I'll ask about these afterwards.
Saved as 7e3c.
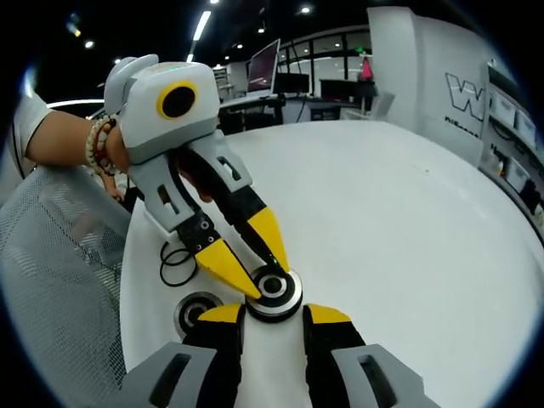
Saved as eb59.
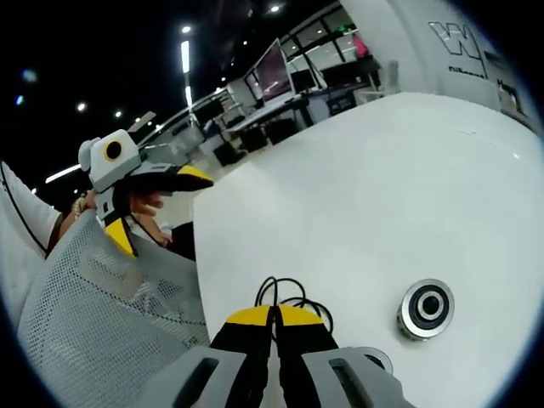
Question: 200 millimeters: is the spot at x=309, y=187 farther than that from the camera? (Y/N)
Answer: Y

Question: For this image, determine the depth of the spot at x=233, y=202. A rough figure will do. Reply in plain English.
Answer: 336 millimeters or so.

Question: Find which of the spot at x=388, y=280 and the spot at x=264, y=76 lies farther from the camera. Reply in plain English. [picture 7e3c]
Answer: The spot at x=264, y=76, it's more distant.

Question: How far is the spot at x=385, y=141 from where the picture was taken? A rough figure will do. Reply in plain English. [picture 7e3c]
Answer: 464 millimeters or so.

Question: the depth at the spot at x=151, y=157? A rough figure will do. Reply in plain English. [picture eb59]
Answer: Roughly 4342 millimeters.

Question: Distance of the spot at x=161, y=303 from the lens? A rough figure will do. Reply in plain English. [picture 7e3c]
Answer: 125 millimeters or so.

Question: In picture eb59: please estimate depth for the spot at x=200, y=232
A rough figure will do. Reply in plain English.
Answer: 307 millimeters, roughly.

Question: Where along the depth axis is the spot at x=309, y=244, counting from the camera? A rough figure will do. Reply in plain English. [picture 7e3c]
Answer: Estimated at 174 millimeters.

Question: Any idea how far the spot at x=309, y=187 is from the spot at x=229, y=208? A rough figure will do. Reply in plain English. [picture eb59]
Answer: Looks like 153 millimeters.

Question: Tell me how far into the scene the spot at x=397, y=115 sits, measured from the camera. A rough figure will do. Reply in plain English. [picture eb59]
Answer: Depth: 368 millimeters.

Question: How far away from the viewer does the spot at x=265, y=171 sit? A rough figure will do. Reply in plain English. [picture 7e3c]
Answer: About 301 millimeters.

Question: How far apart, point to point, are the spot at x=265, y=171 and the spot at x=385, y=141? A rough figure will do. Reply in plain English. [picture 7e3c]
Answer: Looks like 438 millimeters.

